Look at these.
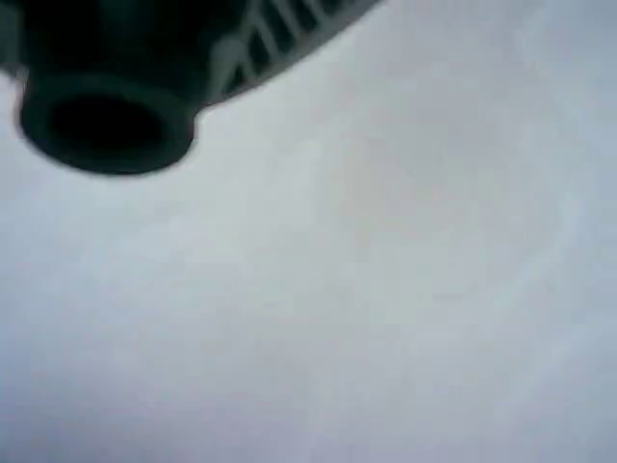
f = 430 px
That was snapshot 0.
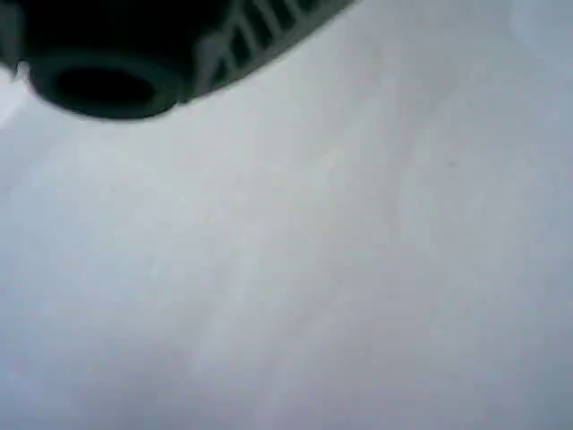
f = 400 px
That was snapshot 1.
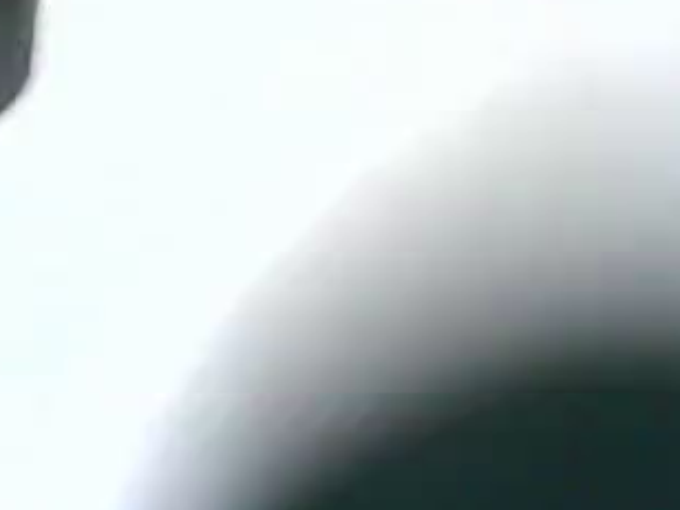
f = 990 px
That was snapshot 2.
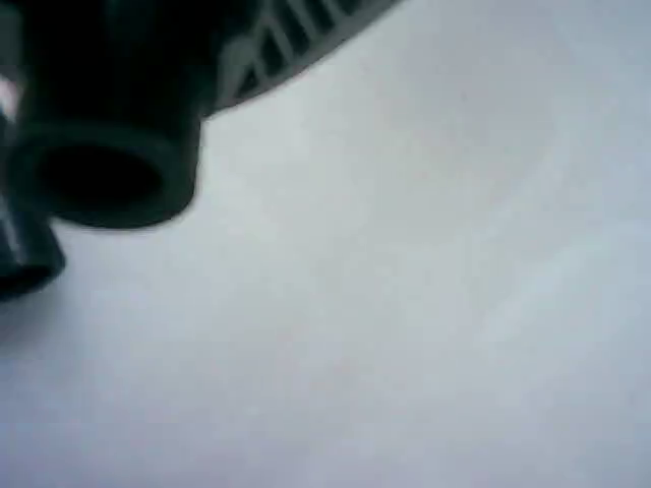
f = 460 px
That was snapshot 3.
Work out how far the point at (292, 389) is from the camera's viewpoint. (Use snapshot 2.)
The point at (292, 389) appears at a camera distance of 0.251 m.
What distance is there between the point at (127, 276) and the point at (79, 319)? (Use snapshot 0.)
distance from the point at (127, 276) to the point at (79, 319) is roughly 0.037 m
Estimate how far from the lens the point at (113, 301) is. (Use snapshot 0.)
The image puts the point at (113, 301) at a depth of 0.221 m.
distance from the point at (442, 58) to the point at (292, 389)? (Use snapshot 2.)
The point at (292, 389) lies at a distance from the point at (442, 58) of about 0.090 m.
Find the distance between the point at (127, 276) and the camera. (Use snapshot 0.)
By my estimate, the point at (127, 276) is 0.216 m from the camera.
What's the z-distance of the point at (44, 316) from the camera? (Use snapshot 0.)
Measured from the camera, the point at (44, 316) is 0.223 m away.
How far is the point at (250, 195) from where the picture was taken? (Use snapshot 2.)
The distance between the lens and the point at (250, 195) is 0.232 m.
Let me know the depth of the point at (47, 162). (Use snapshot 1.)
The z-distance from the camera to the point at (47, 162) is 0.207 m.
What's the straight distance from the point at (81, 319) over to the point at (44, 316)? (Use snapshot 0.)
The segment joining the point at (81, 319) and the point at (44, 316) has a length of 0.018 m.
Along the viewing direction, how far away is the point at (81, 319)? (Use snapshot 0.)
The camera's distance to the point at (81, 319) comes out to 0.225 m.
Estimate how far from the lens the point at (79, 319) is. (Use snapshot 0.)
The distance from the camera to the point at (79, 319) is 0.224 m.
